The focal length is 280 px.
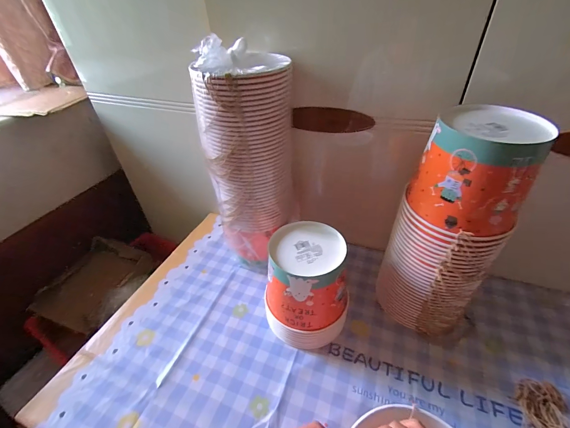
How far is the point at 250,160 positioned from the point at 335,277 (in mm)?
244

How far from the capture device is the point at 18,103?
3.012 feet

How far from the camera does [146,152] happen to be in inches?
41.15

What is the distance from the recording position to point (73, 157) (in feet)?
3.219

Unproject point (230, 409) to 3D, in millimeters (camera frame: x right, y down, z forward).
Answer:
(-88, 317, 450)

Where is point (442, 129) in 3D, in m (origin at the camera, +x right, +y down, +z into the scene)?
(0.208, -0.112, 0.368)

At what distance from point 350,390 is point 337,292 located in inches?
6.49

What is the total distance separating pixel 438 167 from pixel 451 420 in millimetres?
394

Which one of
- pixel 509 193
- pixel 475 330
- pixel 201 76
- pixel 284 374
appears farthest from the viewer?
pixel 475 330

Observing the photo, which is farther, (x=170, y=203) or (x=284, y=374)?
(x=170, y=203)

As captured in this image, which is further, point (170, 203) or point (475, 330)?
point (170, 203)

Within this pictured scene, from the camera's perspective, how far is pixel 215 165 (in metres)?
0.520

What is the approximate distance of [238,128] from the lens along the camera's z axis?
44.6 centimetres

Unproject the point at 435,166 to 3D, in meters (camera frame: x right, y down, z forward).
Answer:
(0.208, -0.066, 0.384)

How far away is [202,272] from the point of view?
68.4 centimetres

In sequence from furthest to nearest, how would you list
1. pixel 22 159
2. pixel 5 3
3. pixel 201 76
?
pixel 5 3 → pixel 22 159 → pixel 201 76

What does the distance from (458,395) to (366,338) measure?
16.1 cm

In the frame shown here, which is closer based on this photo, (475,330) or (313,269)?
(313,269)

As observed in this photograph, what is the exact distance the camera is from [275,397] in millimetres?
464

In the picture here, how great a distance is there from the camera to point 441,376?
481 mm

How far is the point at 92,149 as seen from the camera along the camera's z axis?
1.026m

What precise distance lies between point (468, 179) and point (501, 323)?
38.3cm

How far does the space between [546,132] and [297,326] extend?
448 millimetres
